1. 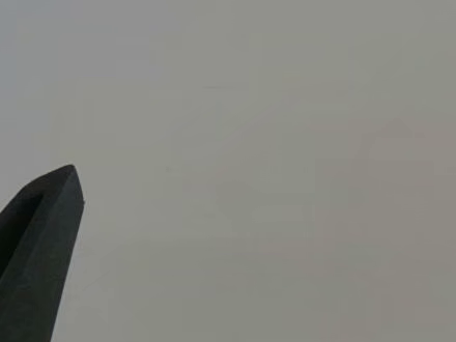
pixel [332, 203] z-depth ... 10.4 inches
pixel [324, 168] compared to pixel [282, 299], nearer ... pixel [282, 299]
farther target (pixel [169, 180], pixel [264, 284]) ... pixel [169, 180]
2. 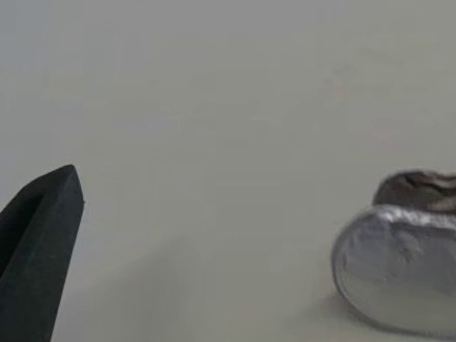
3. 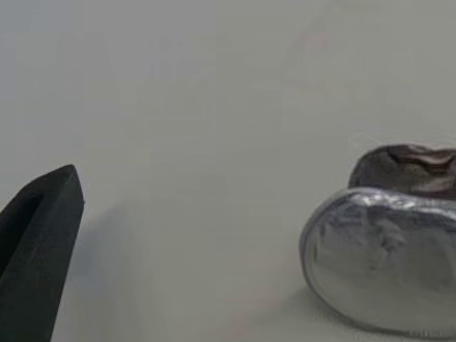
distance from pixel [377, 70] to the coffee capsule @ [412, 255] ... 2.2 inches
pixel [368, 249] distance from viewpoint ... 4.1 inches
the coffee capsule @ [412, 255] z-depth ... 4.1 inches
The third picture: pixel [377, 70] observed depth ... 5.7 inches
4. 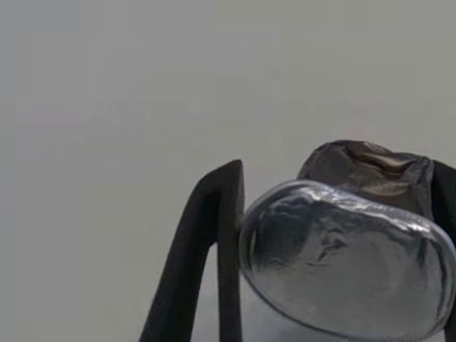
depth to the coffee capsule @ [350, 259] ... 3.9 inches
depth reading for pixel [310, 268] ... 4.0 inches
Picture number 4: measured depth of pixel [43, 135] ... 7.3 inches
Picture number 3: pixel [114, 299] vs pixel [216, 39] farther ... pixel [216, 39]
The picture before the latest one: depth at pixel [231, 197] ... 5.5 inches
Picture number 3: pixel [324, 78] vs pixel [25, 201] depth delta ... 1.5 inches
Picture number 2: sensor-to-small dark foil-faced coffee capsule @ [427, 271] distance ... 4.8 inches
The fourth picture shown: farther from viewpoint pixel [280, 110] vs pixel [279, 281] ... pixel [280, 110]
